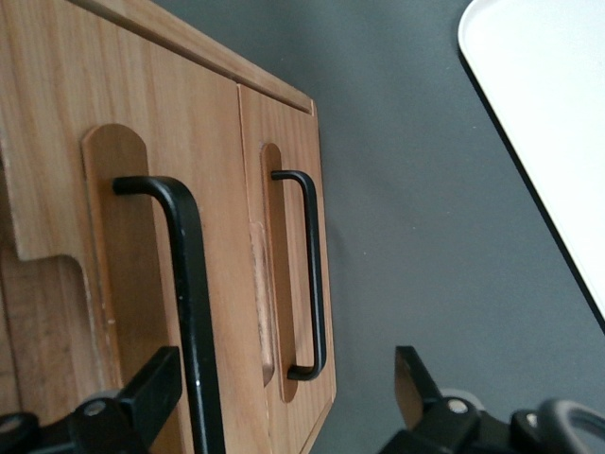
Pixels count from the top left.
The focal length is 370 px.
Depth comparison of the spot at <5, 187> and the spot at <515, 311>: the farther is the spot at <515, 311>.
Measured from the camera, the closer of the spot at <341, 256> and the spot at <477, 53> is the spot at <477, 53>.
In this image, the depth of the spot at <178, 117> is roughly 7.3 in.
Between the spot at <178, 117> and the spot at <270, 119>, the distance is 4.3 in.
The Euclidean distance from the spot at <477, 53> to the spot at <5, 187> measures 14.4 in.
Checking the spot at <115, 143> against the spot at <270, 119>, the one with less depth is the spot at <115, 143>.
